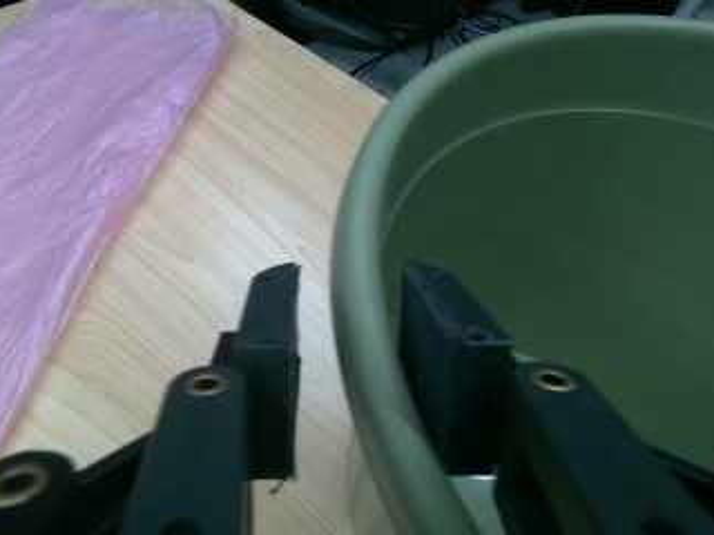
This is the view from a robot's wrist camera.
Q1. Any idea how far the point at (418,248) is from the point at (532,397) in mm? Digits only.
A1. 119

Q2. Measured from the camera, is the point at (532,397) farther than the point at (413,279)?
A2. nope

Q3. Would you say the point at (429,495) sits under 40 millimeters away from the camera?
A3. nope

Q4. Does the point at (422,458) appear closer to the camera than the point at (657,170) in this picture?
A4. yep

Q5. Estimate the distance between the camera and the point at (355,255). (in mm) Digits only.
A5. 91

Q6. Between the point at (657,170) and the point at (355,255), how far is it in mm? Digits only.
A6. 151

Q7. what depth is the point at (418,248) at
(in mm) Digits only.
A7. 182

